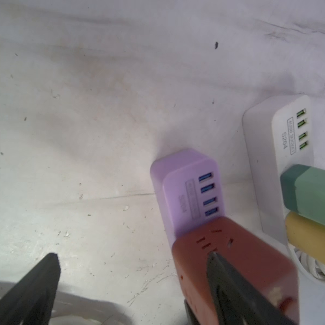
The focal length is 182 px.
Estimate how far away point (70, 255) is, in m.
0.158
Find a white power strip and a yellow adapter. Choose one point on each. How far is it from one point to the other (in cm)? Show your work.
White power strip: at (260, 157), depth ≈ 19.1 cm
Yellow adapter: at (319, 242), depth ≈ 17.5 cm
Gap in the image plane ≈ 8.9 cm
Depth gap = 19.1 - 17.5 = 1.6 cm
Straight-line distance = sqrt(gap in the image plane^2 + depth gap^2) = sqrt(8.9^2 + 1.6^2) = 9.0 cm
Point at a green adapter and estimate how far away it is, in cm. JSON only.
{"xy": [321, 194], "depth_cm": 15.7}
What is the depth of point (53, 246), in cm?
15.1
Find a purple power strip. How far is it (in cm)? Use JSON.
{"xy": [184, 185], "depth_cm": 14.4}
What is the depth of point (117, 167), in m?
0.154
